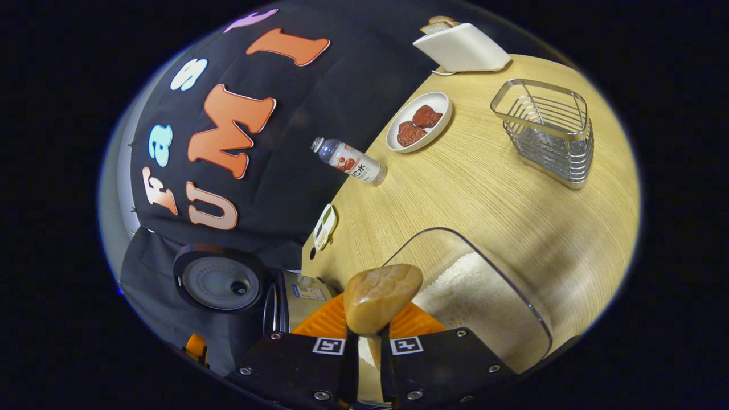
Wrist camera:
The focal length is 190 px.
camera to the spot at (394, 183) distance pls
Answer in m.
0.398 metres
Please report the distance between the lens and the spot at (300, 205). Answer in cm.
77.3 centimetres
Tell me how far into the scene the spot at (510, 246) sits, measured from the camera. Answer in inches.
5.9 inches
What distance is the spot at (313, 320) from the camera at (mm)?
85 millimetres
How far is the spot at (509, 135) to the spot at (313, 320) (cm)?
24.1 centimetres
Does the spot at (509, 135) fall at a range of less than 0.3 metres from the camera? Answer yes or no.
Yes
